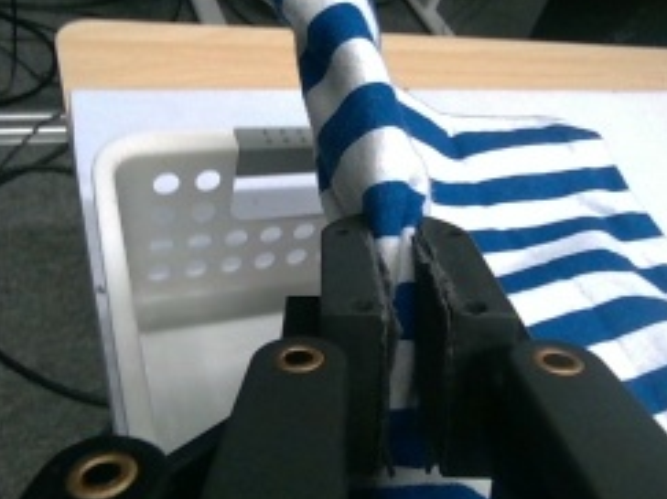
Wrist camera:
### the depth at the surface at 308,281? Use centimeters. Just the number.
26

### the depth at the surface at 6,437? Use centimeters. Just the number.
82

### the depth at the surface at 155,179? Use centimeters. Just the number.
19

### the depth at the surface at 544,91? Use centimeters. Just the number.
44

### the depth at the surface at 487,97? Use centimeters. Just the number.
41

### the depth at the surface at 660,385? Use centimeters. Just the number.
14

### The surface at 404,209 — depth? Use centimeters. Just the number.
11

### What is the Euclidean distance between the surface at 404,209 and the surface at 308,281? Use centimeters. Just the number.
16

